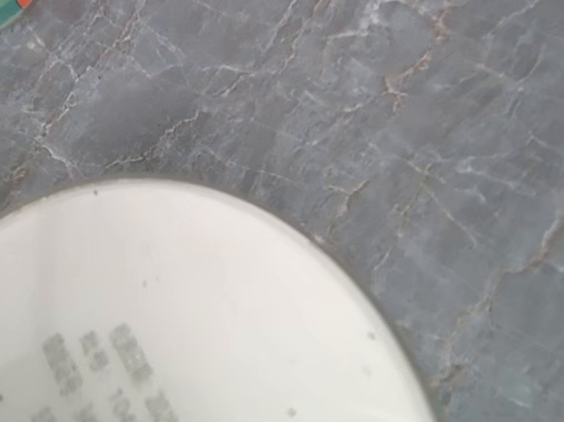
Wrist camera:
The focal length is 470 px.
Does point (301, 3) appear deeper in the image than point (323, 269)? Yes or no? Yes.
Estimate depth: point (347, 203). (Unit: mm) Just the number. 192
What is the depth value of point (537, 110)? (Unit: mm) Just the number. 203
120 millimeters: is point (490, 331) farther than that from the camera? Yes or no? Yes.
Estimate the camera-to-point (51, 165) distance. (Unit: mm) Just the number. 188
